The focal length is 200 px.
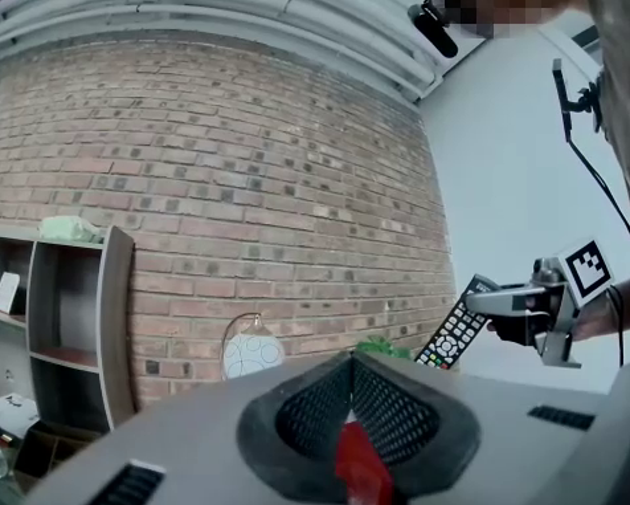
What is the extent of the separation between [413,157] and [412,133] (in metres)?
0.244

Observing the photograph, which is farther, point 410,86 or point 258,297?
point 410,86

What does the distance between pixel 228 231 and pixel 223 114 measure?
498 millimetres

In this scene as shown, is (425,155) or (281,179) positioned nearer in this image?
(281,179)

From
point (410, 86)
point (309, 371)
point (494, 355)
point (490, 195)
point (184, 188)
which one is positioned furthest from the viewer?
point (410, 86)

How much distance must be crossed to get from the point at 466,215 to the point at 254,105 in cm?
123.4

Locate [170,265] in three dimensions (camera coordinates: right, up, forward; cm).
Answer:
(-42.7, -3.8, 53.5)

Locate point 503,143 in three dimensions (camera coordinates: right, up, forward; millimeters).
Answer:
(1023, 620, 726)

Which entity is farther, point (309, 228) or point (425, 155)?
point (425, 155)

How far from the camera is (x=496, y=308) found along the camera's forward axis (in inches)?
6.98

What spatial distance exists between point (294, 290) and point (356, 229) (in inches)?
13.81

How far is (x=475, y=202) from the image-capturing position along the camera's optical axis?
0.890 m

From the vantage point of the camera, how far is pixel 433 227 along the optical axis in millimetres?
988

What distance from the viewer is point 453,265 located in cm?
98.8

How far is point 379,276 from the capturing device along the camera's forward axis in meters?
0.781

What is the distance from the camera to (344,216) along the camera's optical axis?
0.784 meters

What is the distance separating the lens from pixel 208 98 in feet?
2.228

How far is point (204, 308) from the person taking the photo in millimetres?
546

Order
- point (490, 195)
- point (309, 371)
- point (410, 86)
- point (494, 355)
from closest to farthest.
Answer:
point (309, 371) → point (494, 355) → point (490, 195) → point (410, 86)

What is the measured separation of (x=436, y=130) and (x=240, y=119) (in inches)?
51.61

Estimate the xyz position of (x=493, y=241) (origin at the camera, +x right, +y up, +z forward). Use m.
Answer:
(0.918, 0.056, 0.790)

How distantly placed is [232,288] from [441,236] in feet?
3.537

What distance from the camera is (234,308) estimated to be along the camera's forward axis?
57.7 centimetres
